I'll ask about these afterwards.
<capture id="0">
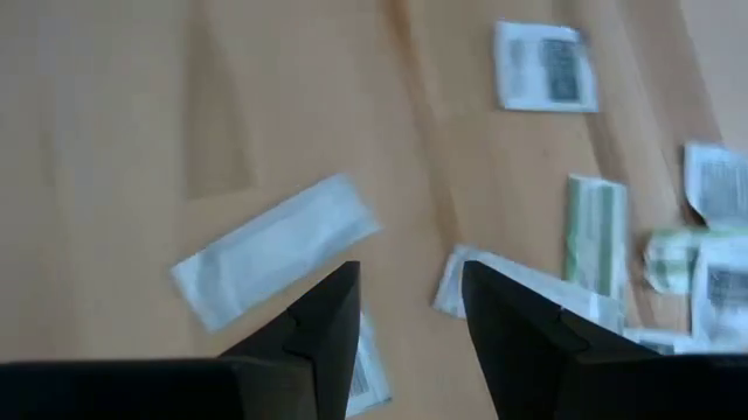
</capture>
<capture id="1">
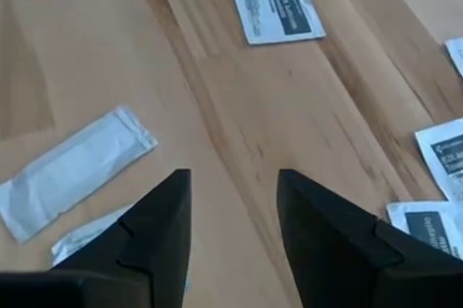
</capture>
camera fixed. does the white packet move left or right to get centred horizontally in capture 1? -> right
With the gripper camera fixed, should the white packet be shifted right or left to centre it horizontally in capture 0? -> right
